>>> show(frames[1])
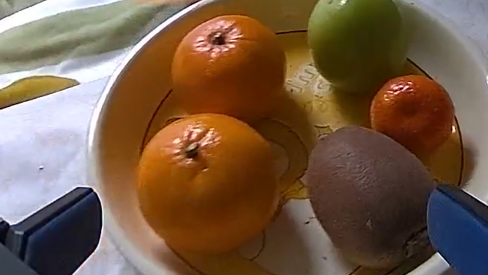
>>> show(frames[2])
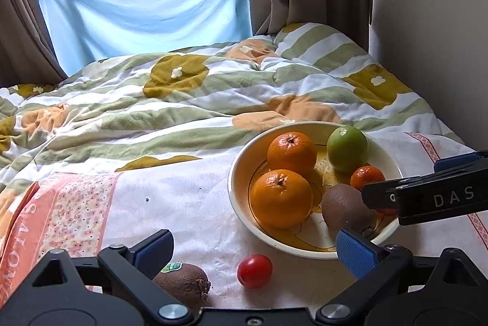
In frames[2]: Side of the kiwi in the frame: right.
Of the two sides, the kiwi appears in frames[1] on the right.
